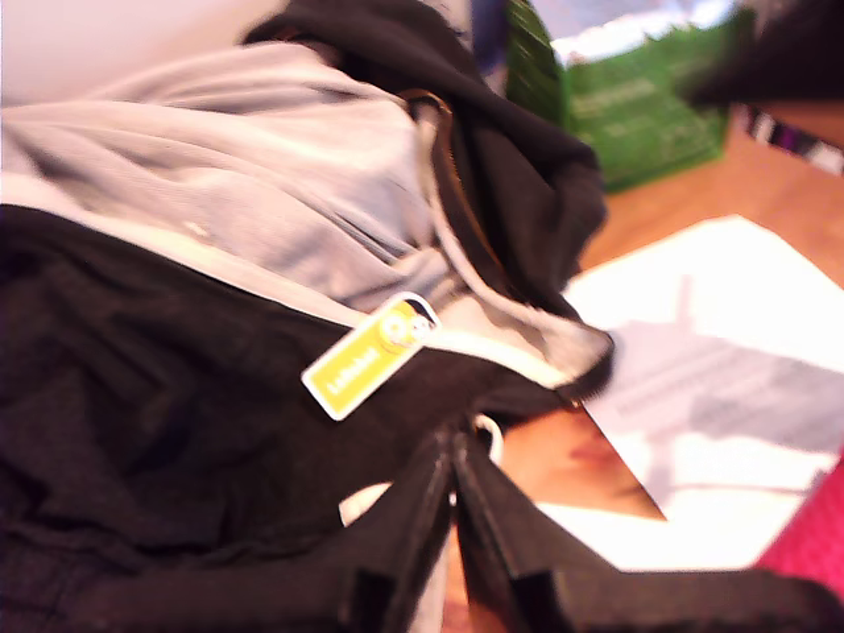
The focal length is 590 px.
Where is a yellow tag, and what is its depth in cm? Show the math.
Position in the image: (359, 363)
Endpoints: (352, 330), (392, 374)
Apparent size = sqrt((392 - 352)**2 + (374 - 330)**2) = 59 px
Physical size ~ 3.9 cm
Depth = focal length * physical size / apparent size = 590 * 3.9 / 59 = 39.0 cm
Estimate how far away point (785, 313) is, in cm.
41.5
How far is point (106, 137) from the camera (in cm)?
33.2
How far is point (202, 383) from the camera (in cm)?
33.3
